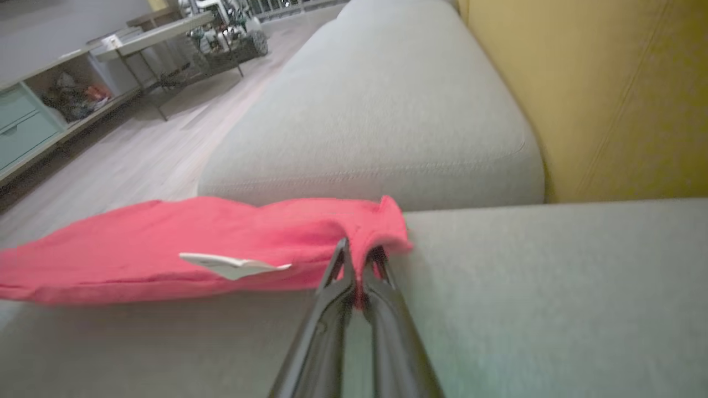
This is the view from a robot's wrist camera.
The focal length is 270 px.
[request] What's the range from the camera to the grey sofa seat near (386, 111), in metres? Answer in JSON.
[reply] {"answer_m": 0.471}
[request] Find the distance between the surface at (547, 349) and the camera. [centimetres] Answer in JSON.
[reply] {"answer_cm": 16.2}
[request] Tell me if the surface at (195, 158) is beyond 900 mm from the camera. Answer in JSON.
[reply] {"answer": true}
